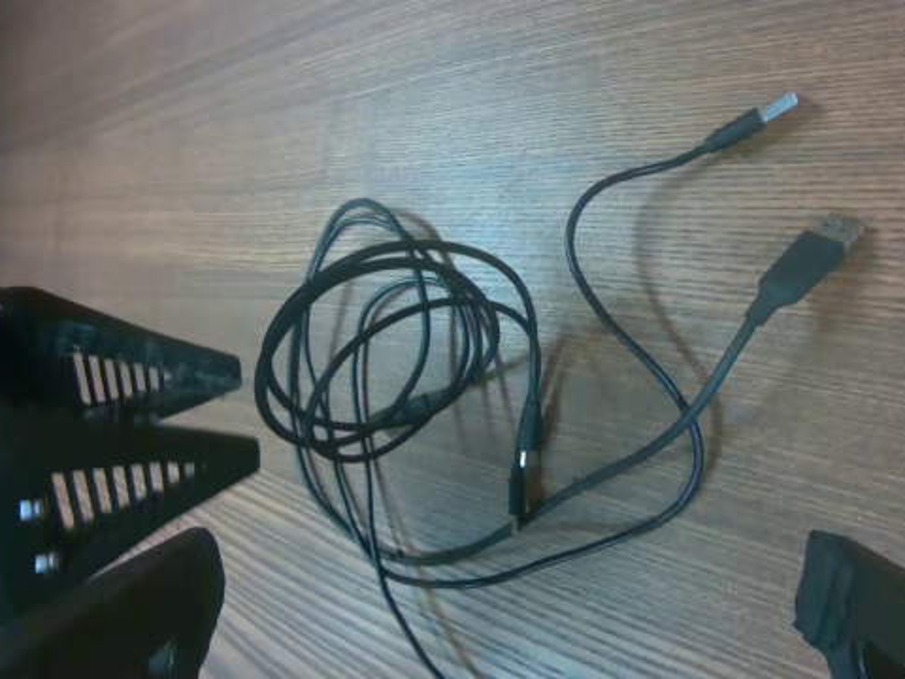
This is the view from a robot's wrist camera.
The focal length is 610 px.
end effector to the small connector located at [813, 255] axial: 4.7in
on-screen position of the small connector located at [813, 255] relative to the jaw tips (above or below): above
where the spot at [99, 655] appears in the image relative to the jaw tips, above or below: below
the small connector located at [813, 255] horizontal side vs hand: right
